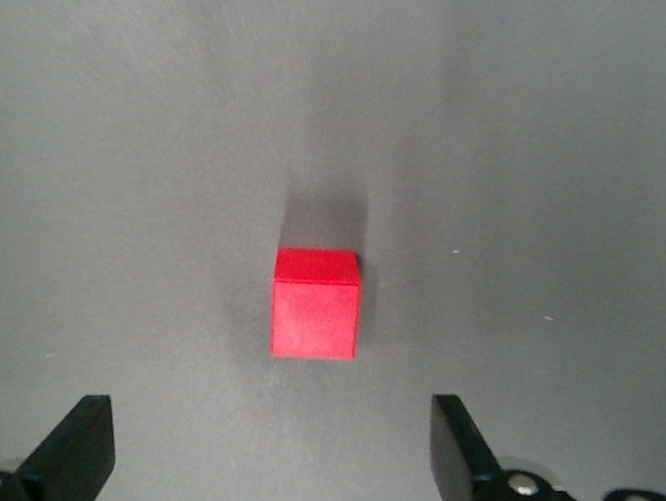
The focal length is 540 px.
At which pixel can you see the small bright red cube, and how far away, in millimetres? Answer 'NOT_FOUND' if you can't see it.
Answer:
(316, 302), 217 millimetres
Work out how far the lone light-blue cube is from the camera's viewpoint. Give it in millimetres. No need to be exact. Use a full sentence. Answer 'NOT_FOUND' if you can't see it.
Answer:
NOT_FOUND
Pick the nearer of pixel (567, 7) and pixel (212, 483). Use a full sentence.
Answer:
For pixel (567, 7) versus pixel (212, 483), closer to the camera is pixel (567, 7).
